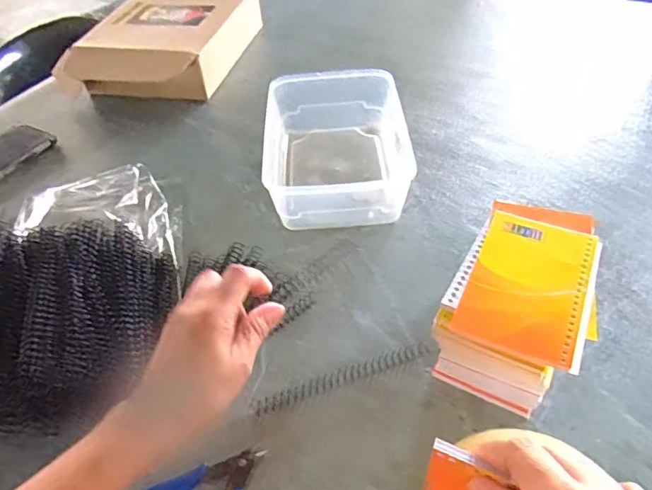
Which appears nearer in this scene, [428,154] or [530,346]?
[530,346]

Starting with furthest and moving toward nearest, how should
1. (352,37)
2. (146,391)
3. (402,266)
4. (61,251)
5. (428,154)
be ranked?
(352,37), (428,154), (402,266), (61,251), (146,391)

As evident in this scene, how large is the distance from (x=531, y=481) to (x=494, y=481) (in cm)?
3.8

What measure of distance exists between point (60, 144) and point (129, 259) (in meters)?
0.363

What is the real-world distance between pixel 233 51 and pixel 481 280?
2.170 ft

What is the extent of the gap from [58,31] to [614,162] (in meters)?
1.273

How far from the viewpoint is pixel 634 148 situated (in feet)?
2.152

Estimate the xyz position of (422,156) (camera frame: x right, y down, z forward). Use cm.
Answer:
(12.2, -11.2, 66.9)

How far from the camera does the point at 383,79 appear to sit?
67.9cm

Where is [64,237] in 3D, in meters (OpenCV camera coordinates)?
(-0.233, -0.007, 0.470)

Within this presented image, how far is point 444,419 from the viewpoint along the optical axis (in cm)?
41.2

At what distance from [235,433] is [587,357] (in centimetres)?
29.9

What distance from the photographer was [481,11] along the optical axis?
3.386ft

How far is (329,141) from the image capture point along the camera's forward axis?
69.2 centimetres

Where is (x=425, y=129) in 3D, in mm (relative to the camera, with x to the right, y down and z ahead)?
(135, -156, 717)

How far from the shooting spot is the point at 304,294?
511 millimetres

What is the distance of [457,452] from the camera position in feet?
0.895

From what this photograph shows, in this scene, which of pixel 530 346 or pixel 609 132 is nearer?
pixel 530 346

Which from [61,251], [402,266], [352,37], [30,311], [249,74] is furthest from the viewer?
[352,37]

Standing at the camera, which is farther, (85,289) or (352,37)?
(352,37)

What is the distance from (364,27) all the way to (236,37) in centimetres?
26.5

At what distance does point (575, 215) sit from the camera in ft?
1.444

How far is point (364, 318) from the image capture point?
19.44 inches
